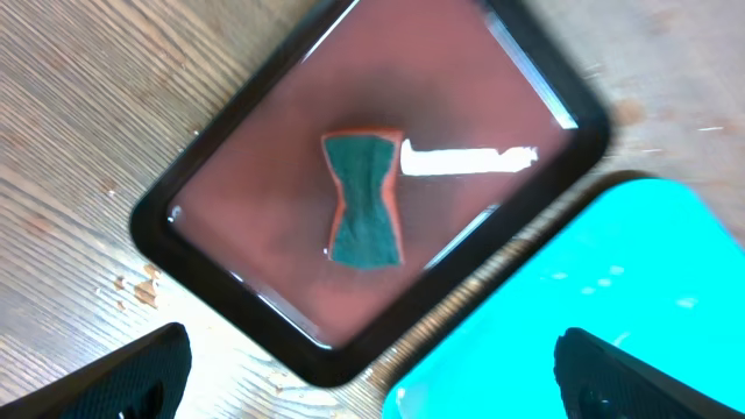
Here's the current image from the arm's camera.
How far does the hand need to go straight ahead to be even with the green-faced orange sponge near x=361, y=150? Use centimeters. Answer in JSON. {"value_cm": 15.6}
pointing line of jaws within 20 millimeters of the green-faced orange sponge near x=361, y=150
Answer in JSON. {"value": true}
